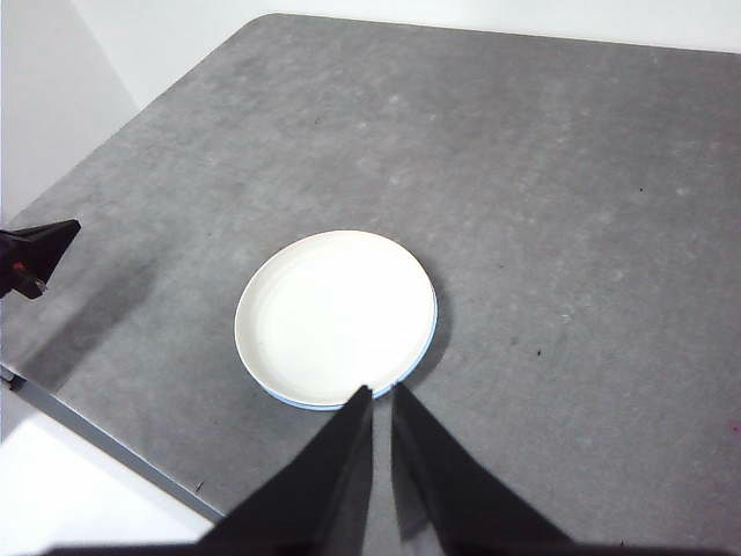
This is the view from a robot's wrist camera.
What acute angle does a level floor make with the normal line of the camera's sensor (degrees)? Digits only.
50
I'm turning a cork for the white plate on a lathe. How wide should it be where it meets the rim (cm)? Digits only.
19.6
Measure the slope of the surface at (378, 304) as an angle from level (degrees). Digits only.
4
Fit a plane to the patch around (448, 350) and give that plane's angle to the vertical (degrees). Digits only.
90
